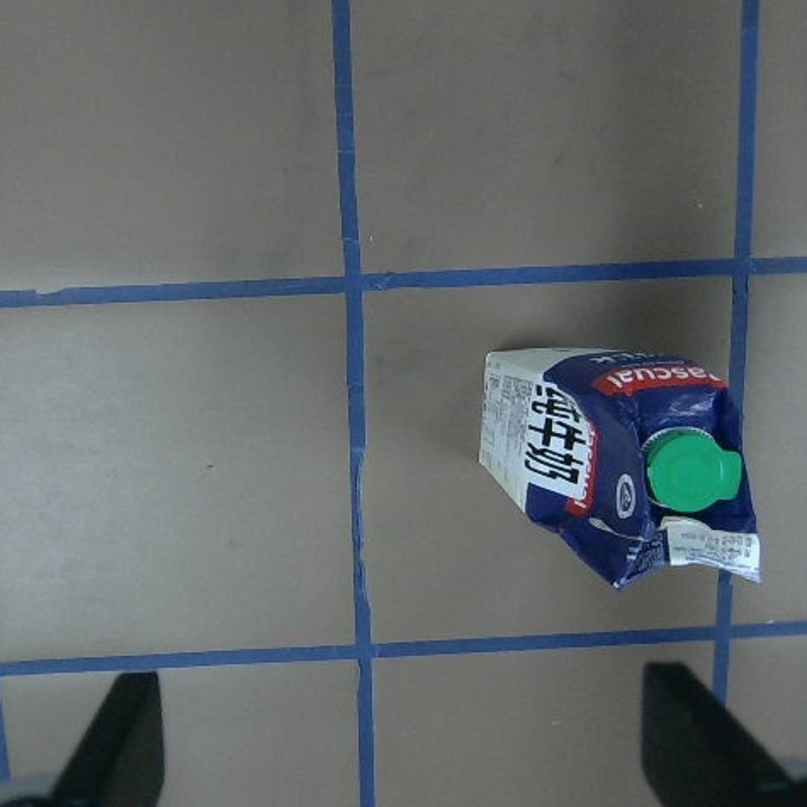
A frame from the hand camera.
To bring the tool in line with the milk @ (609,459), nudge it right.
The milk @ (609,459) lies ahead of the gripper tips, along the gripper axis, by 6.8in.
